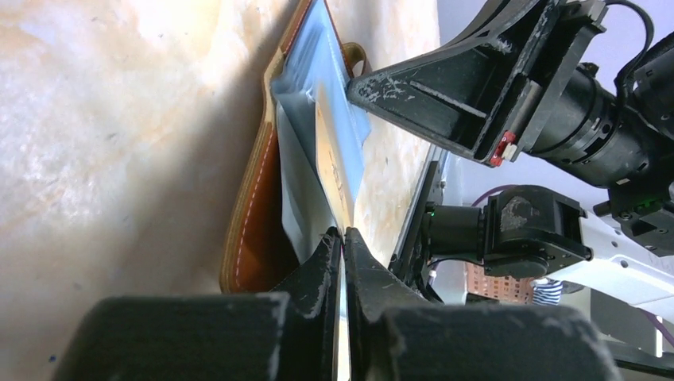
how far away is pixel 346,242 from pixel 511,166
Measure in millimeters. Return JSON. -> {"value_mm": 627}
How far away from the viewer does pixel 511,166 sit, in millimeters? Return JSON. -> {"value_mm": 658}
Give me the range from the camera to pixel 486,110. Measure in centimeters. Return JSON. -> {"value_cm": 19.3}
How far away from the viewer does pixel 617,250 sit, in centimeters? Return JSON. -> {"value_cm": 31.8}
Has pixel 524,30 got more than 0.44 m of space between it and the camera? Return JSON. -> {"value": false}
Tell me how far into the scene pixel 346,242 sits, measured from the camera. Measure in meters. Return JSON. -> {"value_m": 0.124}
